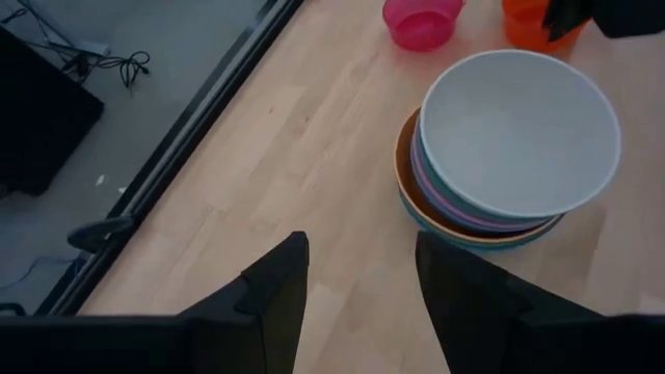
When the point at column 206, row 256 and the point at column 301, row 269 are compared by distance to the camera, the closer is the point at column 301, row 269.
When the point at column 186, row 107 and the point at column 82, row 308 are compared by distance to the camera, the closer is the point at column 82, row 308.
From the viewpoint of this photo, the point at column 224, row 172 is 52.7cm away.
In camera coordinates, the point at column 526, row 17 has a depth of 50.1cm.
